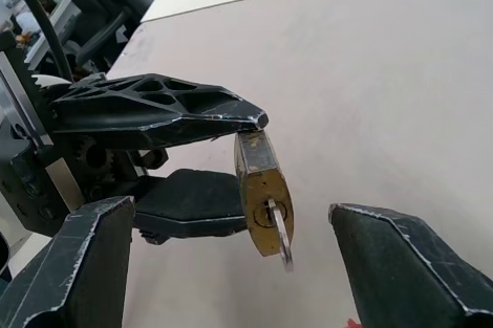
[request] I'd like the real length of the brass padlock, please.
(A) 5.6 cm
(B) 3.1 cm
[reply] (B)
[request] Give me the range from the camera to the brass padlock.
(A) 16.5 cm
(B) 9.4 cm
(C) 5.3 cm
(D) 3.0 cm
[reply] (B)
[request] How wide do my fingers need to spread to hold the brass padlock?
[reply] 1.1 cm
[request] The key or the tan desk: which one is farther away from the camera?
(A) the tan desk
(B) the key
[reply] (A)
